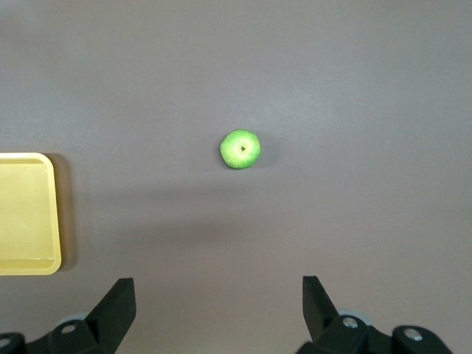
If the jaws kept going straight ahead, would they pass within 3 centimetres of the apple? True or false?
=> false
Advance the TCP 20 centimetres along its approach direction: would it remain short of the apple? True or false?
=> true
